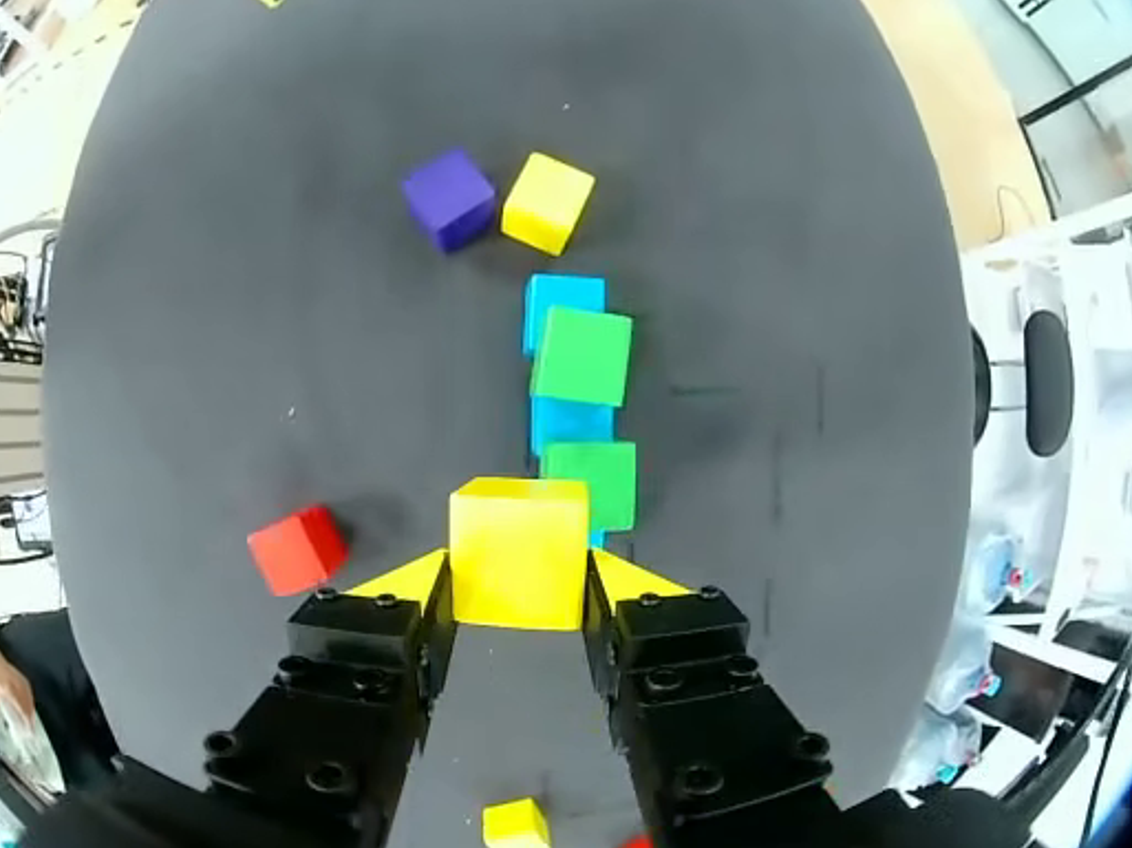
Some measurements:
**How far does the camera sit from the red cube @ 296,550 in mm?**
167

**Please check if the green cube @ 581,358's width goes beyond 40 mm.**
No

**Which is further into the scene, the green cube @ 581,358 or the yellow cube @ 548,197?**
yellow cube

